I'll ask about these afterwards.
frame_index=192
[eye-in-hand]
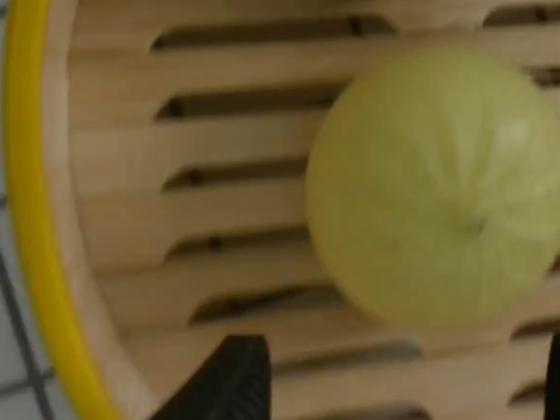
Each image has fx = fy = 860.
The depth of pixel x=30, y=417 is 0.216 meters.
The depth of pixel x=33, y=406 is 0.216 meters.
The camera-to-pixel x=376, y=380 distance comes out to 0.181 meters.
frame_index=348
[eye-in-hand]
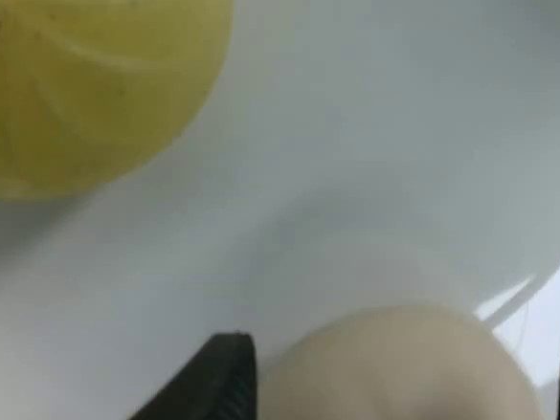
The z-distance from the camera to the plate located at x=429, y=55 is 0.149 meters.
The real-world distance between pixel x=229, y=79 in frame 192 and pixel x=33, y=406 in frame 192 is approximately 0.097 meters.
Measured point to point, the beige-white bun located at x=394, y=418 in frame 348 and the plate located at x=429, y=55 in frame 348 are 0.068 meters apart.
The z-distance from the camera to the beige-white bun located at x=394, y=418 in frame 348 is 0.162 meters.
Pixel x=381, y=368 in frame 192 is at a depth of 0.182 meters.
